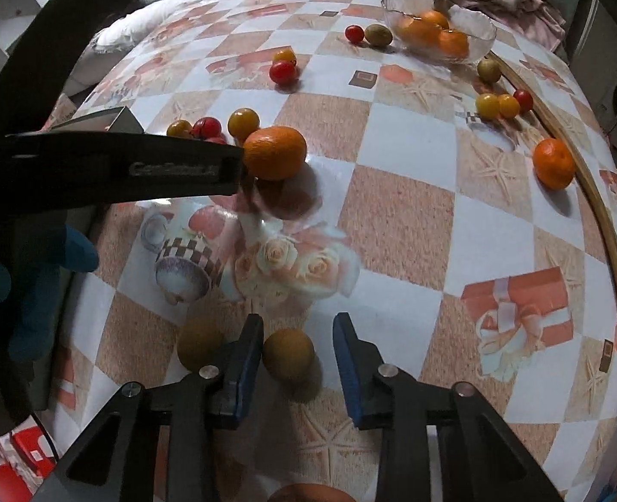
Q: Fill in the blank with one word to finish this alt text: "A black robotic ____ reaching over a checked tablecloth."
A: Gripper
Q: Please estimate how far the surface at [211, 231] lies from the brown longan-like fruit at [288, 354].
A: In the real scene, the surface at [211, 231] and the brown longan-like fruit at [288, 354] are separated by 9 centimeters, point to point.
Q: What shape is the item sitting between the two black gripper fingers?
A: It is round, like a small ball.
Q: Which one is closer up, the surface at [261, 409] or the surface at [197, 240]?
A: Of the two, the surface at [261, 409] and the surface at [197, 240], the one nearest the camera is the surface at [261, 409].
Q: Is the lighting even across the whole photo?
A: No, the lower part near the gripper is in shadow while other parts of the tablecloth are brighter.
